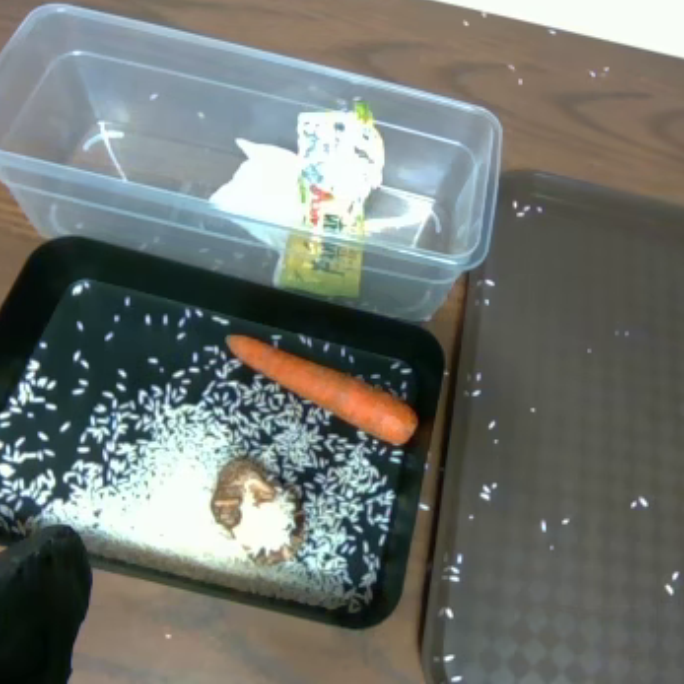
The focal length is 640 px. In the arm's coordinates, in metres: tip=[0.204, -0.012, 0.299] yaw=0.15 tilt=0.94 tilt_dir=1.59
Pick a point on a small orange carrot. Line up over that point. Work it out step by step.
Small orange carrot: pixel (363, 407)
Where the gripper would land: (294, 626)
Gap right in the picture ~ 0.032 m
Gap up in the picture ~ 0.126 m
Picture right, in the arm's axes = (cos(yaw), sin(yaw)) = (cos(0.15), sin(0.15)) = (0.989, 0.149)
Picture up, in the arm's axes = (-sin(yaw), cos(yaw)) = (-0.149, 0.989)
Move = gap right * picture right + gap up * picture up = 0.032 * (0.989, 0.149) + 0.126 * (-0.149, 0.989) = (0.013, 0.129) m
Goal = tip + move = (0.204, -0.012) + (0.013, 0.129) = (0.217, 0.117) m
Length of the move = sqrt(0.013**2 + 0.129**2) = 0.130 m
Lined up before the move (within 0.02 m)? 0.130 >= 0.02, so no
